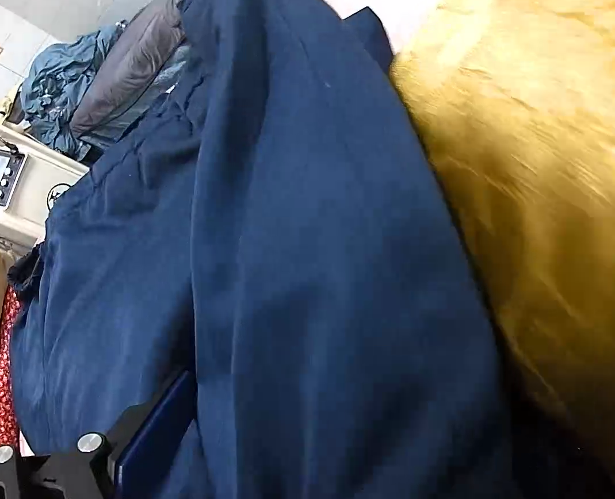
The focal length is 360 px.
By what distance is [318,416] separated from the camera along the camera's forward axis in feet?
0.225

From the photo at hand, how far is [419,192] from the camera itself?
0.068 m

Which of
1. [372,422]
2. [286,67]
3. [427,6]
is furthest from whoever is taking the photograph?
[427,6]

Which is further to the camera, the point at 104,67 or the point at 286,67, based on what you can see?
the point at 104,67

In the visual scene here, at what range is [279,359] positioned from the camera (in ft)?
0.258

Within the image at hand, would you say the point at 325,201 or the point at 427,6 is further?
the point at 427,6

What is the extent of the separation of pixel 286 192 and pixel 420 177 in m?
0.036

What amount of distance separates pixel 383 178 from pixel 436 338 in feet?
0.113

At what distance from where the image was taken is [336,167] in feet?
0.269

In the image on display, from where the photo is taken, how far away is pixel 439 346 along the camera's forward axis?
0.062 meters

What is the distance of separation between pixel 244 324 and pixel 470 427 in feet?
0.186

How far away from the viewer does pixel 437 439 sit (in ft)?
0.188

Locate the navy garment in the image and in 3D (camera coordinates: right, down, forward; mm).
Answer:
(279,269), at (-7, 5, 84)

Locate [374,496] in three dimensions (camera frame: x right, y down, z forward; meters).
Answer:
(0.013, 0.051, 0.059)

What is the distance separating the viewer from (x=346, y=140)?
0.083m

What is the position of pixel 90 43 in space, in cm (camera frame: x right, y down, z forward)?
(-114.2, -106.9, 135.2)

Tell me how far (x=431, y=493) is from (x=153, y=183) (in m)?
0.192

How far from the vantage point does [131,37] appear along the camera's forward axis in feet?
3.714
